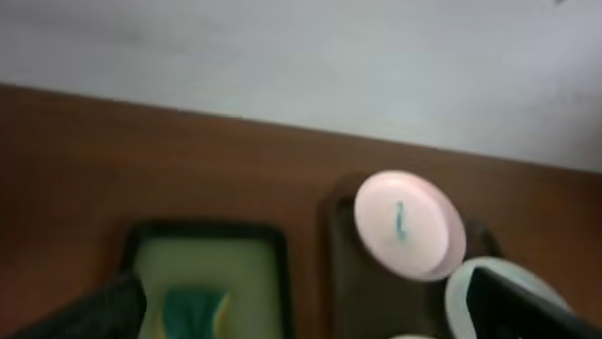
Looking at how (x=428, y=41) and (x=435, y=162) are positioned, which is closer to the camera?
(x=428, y=41)

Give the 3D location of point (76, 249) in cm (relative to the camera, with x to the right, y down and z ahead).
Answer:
(-26.9, 9.6, 39.5)

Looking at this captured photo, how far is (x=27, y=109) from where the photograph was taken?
53.2 centimetres

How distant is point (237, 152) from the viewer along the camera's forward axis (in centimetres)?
57.8

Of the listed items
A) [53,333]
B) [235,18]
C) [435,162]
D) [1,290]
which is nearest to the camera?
[53,333]

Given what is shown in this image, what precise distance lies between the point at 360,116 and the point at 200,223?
380 mm

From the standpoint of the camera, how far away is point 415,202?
0.560m

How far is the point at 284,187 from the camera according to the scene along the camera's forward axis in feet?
1.794

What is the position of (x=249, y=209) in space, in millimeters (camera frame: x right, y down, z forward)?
(-77, 61, 497)

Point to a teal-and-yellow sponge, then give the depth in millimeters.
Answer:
(191, 312), 347 millimeters

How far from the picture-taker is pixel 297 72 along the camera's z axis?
0.580 metres

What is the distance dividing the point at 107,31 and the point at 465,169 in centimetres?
72.3

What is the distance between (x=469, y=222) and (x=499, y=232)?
0.059 meters

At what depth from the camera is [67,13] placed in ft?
1.607

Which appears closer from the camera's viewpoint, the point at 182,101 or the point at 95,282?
the point at 95,282

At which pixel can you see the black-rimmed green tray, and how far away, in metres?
[207,236], 0.438 metres

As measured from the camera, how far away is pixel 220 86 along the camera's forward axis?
59.0 cm

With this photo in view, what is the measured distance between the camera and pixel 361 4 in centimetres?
50.5

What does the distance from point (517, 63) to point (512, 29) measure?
73mm
